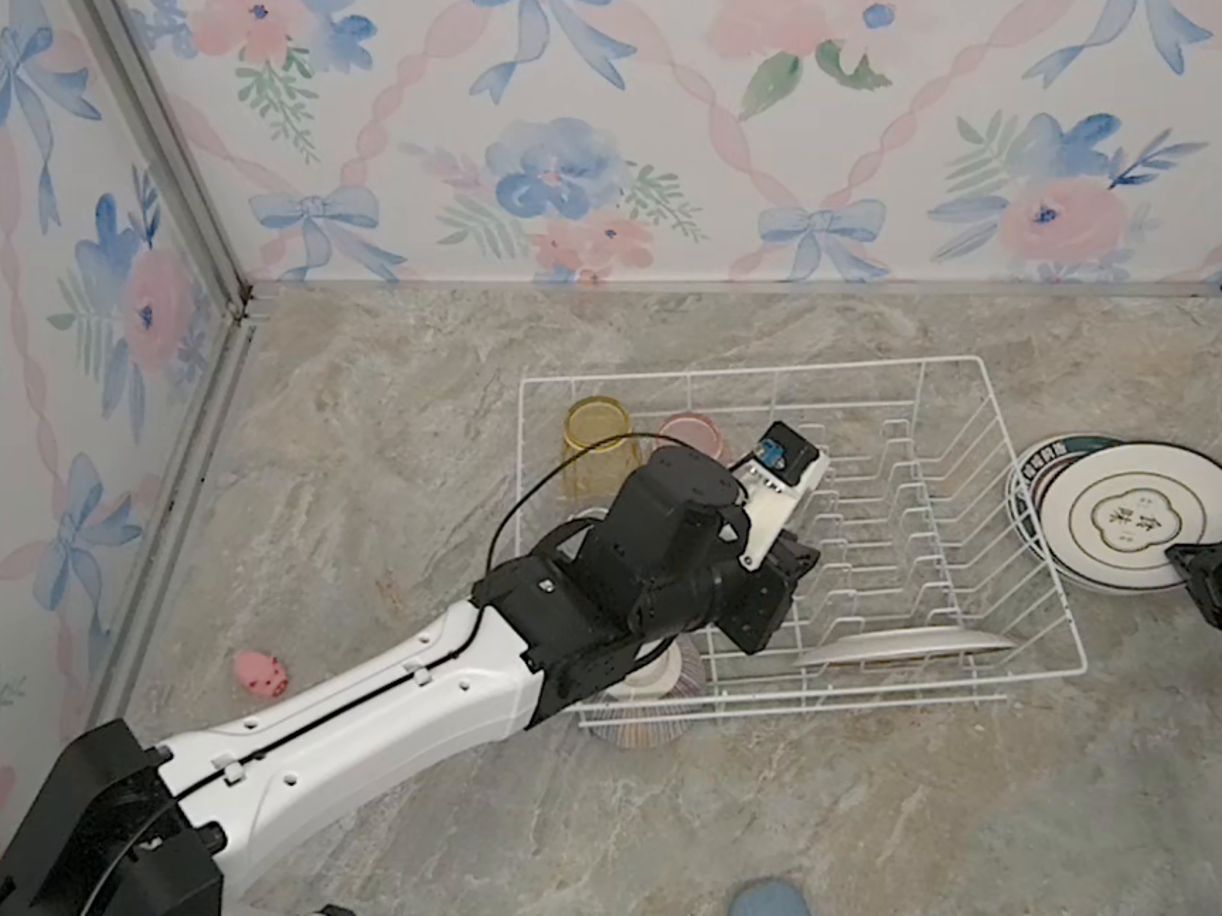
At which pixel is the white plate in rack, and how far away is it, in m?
(919, 640), 0.818 m
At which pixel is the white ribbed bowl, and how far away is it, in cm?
(659, 677), 85.3 cm
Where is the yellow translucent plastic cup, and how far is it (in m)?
(595, 421), 0.988 m
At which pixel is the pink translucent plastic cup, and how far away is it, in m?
(690, 428), 0.968 m
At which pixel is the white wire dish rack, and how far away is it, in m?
(939, 567), 0.980 m
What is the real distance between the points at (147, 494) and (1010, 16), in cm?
98.7
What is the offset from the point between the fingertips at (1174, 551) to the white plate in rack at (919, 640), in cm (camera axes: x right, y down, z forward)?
-25.8, 5.0, -13.0
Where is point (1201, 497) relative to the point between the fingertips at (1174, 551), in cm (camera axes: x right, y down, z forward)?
3.7, -4.6, 2.6
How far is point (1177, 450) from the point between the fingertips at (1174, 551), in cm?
10.6
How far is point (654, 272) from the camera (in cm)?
125.6
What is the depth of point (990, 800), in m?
0.870
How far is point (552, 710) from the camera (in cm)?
57.4
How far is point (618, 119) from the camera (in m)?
1.093
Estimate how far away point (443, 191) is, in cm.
116.5
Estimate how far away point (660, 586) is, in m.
0.635
